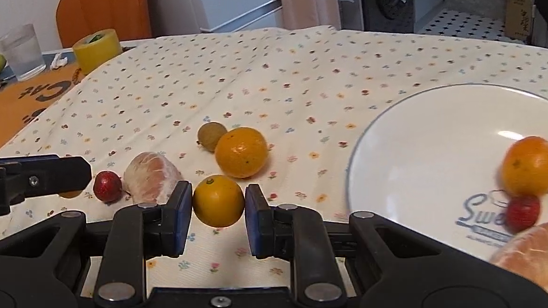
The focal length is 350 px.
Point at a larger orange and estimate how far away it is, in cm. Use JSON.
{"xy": [243, 147], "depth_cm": 25.8}
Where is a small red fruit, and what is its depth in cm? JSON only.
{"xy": [107, 185], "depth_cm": 27.1}
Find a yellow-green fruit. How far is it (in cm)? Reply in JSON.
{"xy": [209, 134], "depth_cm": 30.0}
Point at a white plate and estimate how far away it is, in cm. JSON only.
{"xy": [423, 166], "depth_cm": 21.5}
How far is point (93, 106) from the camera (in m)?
0.433
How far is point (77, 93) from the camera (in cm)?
46.7
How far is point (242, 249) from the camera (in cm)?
21.4
